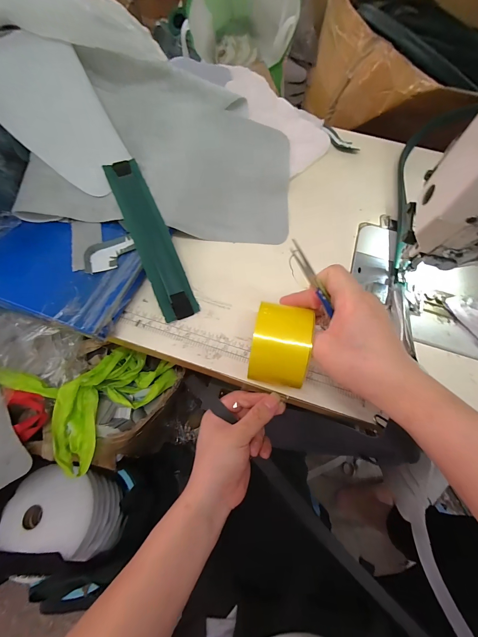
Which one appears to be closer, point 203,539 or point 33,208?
point 203,539

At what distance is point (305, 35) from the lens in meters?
0.85

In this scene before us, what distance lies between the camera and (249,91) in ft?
1.61

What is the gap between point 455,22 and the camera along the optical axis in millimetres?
788

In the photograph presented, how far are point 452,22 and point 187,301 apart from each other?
117.8cm

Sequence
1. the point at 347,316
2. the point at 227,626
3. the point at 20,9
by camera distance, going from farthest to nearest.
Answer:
1. the point at 20,9
2. the point at 227,626
3. the point at 347,316

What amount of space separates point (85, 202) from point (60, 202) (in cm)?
3.2

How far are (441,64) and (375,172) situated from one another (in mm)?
192

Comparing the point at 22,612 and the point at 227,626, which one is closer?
the point at 227,626

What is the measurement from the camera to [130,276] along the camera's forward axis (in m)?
0.34

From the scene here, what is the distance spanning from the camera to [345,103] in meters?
0.57

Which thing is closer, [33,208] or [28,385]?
[33,208]

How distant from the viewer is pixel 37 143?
374 mm

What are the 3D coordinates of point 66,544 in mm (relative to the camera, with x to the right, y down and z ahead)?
(-327, 427, 512)

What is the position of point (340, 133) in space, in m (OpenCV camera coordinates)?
(0.192, -0.352, 0.513)

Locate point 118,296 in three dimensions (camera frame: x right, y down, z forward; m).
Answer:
(-0.145, -0.027, 0.326)

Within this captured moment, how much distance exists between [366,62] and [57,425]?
0.92 meters

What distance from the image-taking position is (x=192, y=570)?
0.882 feet

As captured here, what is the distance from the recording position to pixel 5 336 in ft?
1.74

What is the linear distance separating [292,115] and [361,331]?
1.560 ft

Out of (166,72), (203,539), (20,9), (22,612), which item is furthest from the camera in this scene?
(22,612)

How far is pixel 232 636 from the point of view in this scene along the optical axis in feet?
1.03

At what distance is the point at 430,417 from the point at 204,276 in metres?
0.29
